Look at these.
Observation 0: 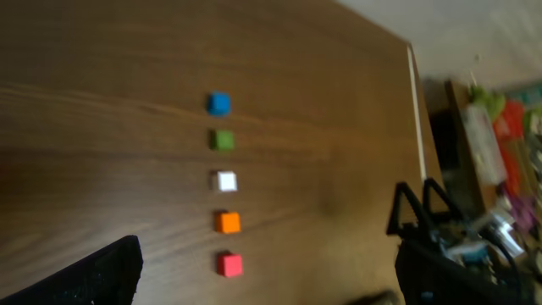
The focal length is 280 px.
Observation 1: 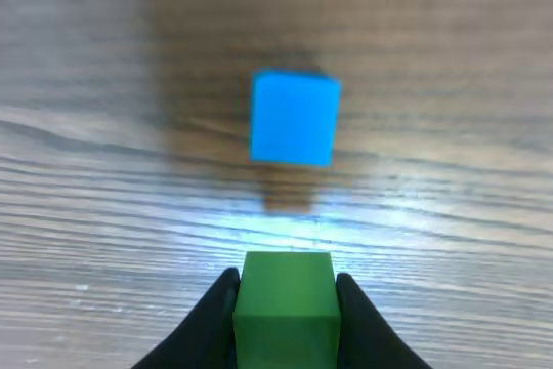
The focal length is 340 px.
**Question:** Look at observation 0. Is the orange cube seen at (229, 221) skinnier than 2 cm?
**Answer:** No

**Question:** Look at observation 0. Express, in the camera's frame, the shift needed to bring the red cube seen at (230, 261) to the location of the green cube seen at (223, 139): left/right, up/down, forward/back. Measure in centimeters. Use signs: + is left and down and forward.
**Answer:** [+1.6, -17.2, +3.5]

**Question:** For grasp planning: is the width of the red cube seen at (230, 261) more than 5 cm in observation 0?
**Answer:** No

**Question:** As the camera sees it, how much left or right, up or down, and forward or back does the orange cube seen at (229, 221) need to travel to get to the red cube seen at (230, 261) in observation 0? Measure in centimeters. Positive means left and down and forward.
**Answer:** [-0.4, +5.2, -1.4]

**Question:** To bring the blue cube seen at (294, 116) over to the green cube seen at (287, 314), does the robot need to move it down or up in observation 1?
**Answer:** down

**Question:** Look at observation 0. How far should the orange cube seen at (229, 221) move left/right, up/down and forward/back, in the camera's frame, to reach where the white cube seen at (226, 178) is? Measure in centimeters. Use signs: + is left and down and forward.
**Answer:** [+0.5, -6.1, +1.1]

